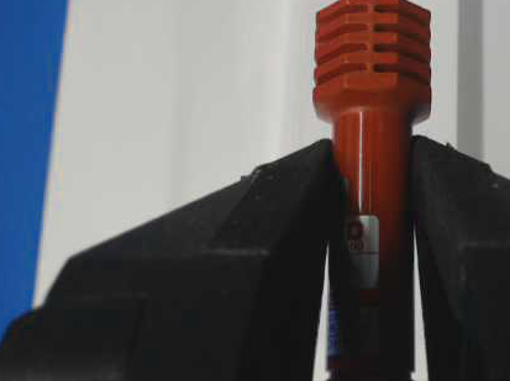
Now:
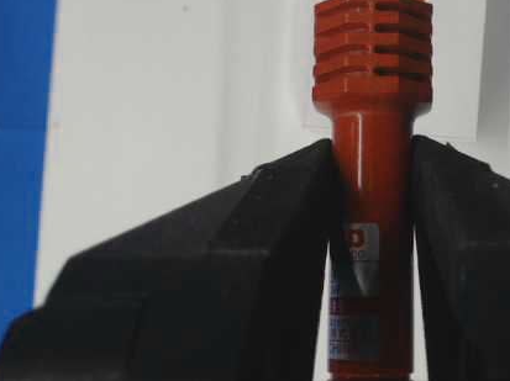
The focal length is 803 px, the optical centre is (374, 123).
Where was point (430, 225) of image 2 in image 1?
on the gripper
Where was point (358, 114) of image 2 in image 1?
moved
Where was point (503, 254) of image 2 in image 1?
on the gripper
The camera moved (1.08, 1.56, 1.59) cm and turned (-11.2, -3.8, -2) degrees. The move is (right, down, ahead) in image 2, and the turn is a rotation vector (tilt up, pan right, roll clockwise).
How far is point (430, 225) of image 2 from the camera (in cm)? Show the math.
In image 1: it moves with the camera, so can't triangulate
Estimated depth ≈ 12.3 cm
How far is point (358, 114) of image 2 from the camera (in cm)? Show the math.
In image 1: it moved, so can't triangulate
Estimated depth ≈ 15.1 cm
